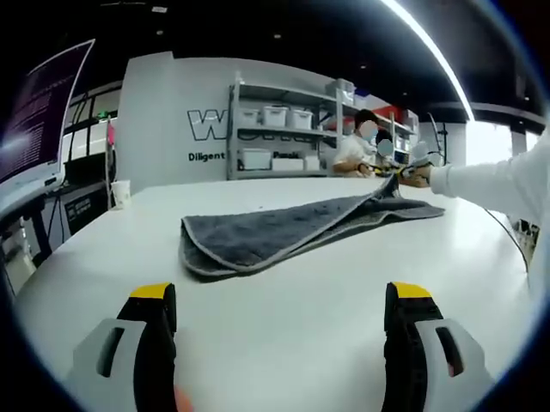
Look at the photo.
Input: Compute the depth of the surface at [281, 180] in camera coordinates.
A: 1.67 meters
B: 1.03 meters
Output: B
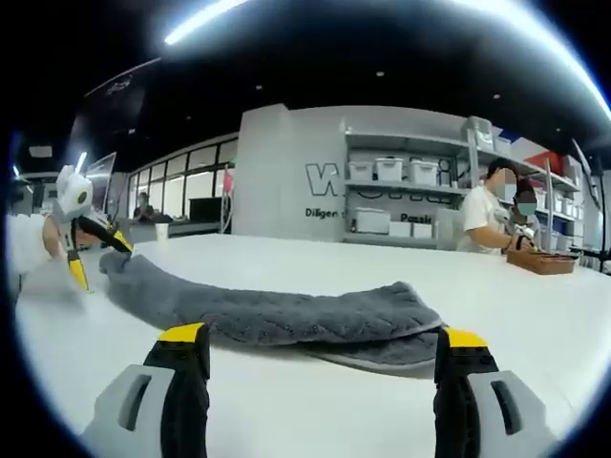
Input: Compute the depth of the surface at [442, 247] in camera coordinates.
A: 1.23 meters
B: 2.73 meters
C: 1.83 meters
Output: A
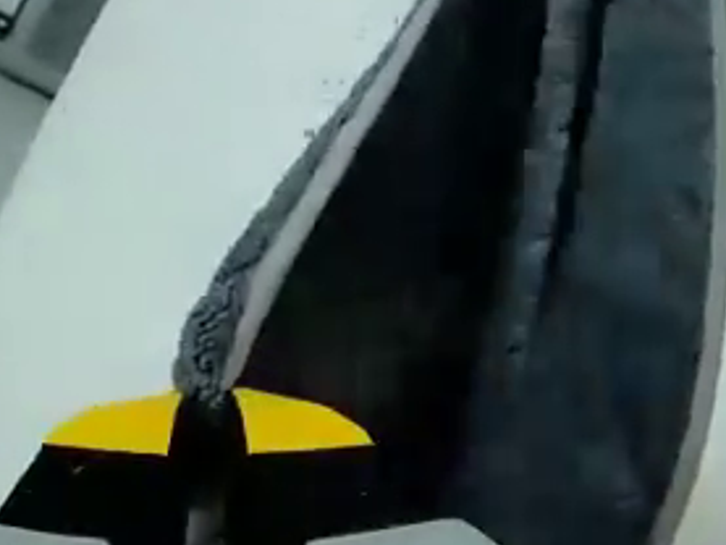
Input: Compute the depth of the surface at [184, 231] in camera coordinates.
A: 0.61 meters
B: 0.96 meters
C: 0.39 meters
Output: C
